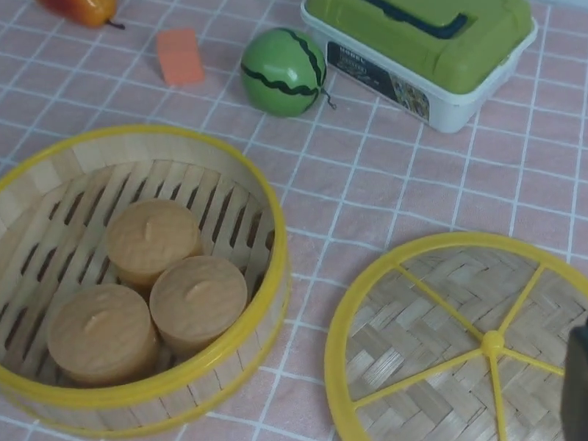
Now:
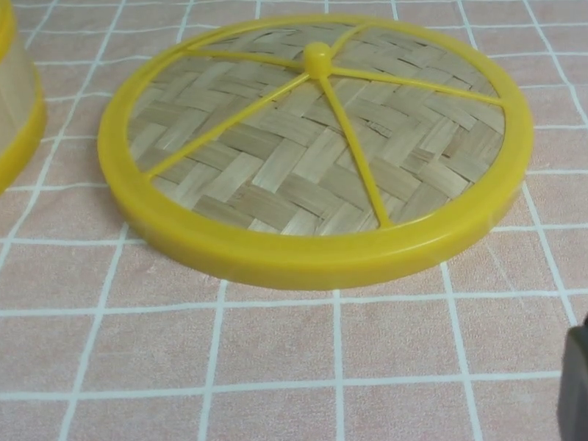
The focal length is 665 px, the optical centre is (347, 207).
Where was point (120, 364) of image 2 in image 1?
out of view
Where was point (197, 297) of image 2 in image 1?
out of view
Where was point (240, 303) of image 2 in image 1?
out of view
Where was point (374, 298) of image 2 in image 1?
out of view
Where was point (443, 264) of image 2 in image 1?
out of view
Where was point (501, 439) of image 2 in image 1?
out of view
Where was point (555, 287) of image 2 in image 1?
out of view
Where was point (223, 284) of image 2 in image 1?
out of view
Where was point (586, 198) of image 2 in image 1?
out of view
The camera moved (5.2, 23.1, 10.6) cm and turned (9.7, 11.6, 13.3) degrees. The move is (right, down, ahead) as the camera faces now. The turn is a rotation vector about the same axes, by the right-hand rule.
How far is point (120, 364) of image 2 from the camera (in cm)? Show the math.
Match in image 1: out of view, so can't triangulate
Depth ~ 26.4 cm
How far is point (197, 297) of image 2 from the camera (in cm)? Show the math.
Match in image 1: out of view, so can't triangulate
Depth ~ 28.9 cm
